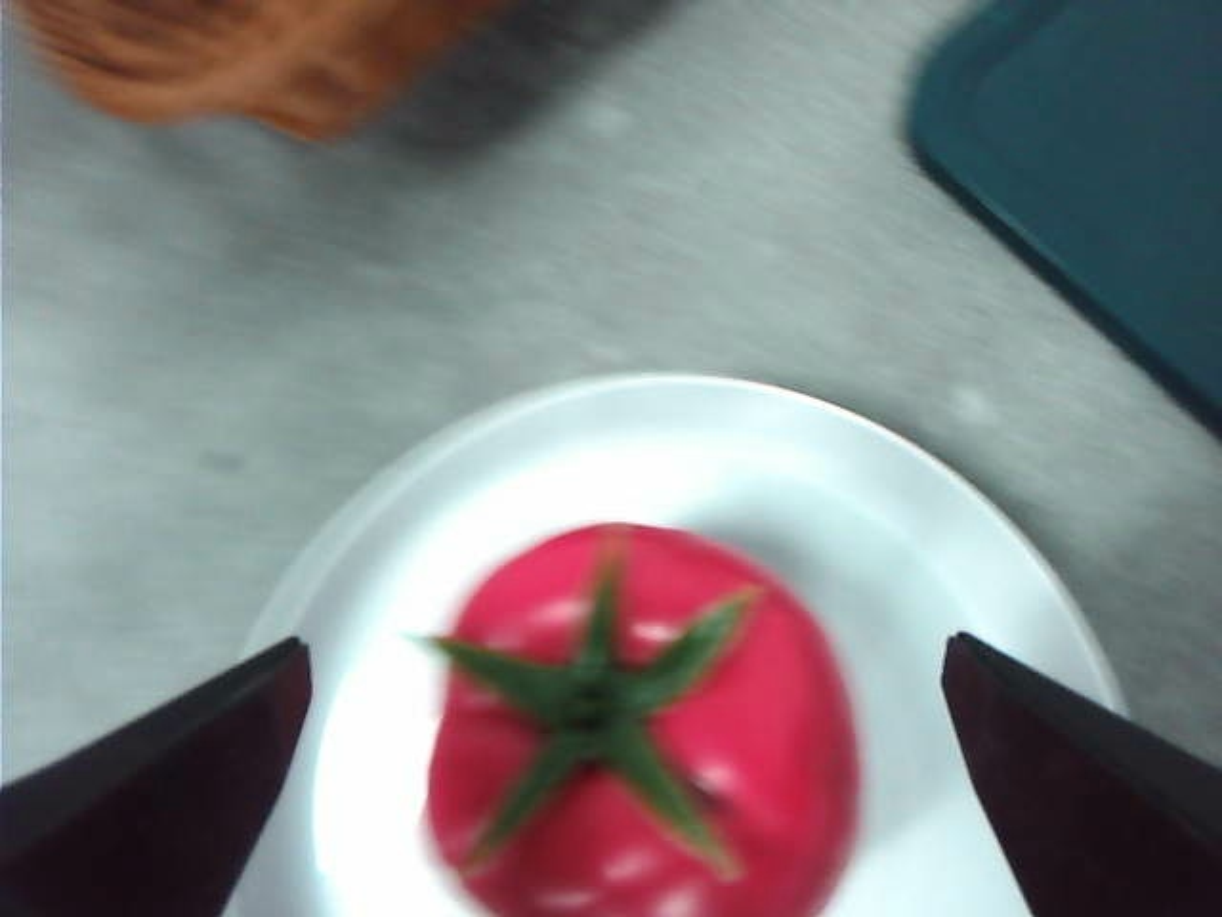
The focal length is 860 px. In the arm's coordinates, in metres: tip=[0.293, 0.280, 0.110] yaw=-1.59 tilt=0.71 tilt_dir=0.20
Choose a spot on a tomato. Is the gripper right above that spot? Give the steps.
Tomato: at (640, 726)
Going straight down, the gripper lands at: (644, 668)
Error right in the image ≈ 0.000 m
Error up in the image ≈ -0.009 m
Image right, in the arm's axes = (cos(yaw), sin(yaw)) = (cos(-1.59), sin(-1.59)) = (-0.019, -1.000)
Image up, in the arm's axes = (-sin(yaw), cos(yaw)) = (1.000, -0.019)
Move = error right × image right + error up × image up = 0.000 × (-0.019, -1.000) + (-0.009) × (1.000, -0.019) = (-0.009, 0.000) m
Goal = tip + move = (0.293, 0.280) + (-0.009, 0.000) = (0.284, 0.280) m
Length of the move = √((-0.009)² + 0.000²) = 0.009 m
Lined up (within 0.02 m)? 0.009 < 0.02, so yes
